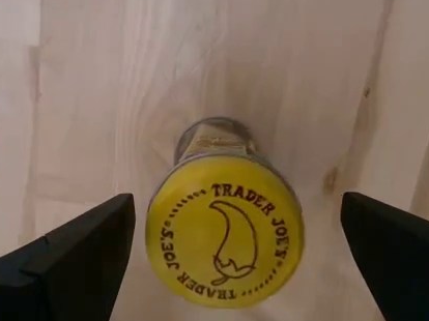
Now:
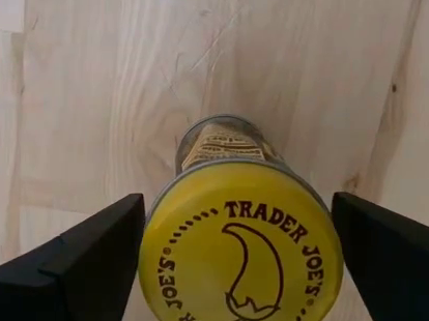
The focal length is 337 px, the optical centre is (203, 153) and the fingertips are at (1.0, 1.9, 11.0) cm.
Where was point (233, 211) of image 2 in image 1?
[218, 192]
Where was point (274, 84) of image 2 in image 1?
[260, 90]
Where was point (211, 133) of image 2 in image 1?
[204, 132]
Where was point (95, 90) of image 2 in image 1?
[103, 96]
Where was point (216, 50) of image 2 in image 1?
[209, 60]
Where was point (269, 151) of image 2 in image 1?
[253, 147]
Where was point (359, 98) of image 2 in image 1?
[336, 102]
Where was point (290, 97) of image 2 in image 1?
[275, 101]
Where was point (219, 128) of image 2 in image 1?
[211, 129]
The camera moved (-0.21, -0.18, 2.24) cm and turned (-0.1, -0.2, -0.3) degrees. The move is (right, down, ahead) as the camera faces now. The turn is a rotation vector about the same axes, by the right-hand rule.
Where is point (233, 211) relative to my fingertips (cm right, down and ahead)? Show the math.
Match in image 1: (218, 192)
Lens distortion: small
Corrected for the turn = (218, 192) rotated by (0.1, 0.2, 0.3) degrees = (219, 191)
Parallax in y = 191 - 211 = -20 px
Pixels from centre = 191 - 153 = 38 px
Depth = (focal length × move down - pixels from centre × move ahead) / parallax = (337 × (-0.18) - 38 × 2.24) / (-20) = (-60.66 - 85.12) / (-20) = -145.78 / (-20) = 7.3 cm
Right of the camera = (x - centre x) × depth / focal length = (233 - 203) × 7.3 / 337 = 0.6 cm
Down from the camera = (y - centre y) × depth / focal length = (211 - 153) × 7.3 / 337 = 1.3 cm
From the fingertips = (right, down, depth) - fingertips = (0.6, 1.3, 7.3) - (1.0, 1.9, 11.0) = (-0.4, -0.6, -3.7) cm
Between the fingers? no
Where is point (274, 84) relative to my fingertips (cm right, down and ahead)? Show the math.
Match in image 1: (260, 90)
Lens distortion: small
Corrected for the turn = (260, 90) rotated by (0.1, 0.2, 0.3) degrees = (262, 90)
Parallax in x = 262 - 274 = -12 px
Pixels from centre = 262 - 203 = 59 px
Depth = (focal length × move right - pixels from centre × move ahead) / parallax = (337 × (-0.21) - 59 × 2.24) / (-12) = (-70.77 - 132.16) / (-12) = -202.93 / (-12) = 16.9 cm
Right of the camera = (x - centre x) × depth / focal length = (274 - 203) × 16.9 / 337 = 3.6 cm
Down from the camera = (y - centre y) × depth / focal length = (84 - 153) × 16.9 / 337 = -3.5 cm
From the fingertips = (right, down, depth) - fingertips = (3.6, -3.5, 16.9) - (1.0, 1.9, 11.0) = (2.6, -5.4, 5.9) cm
Between the fingers? no
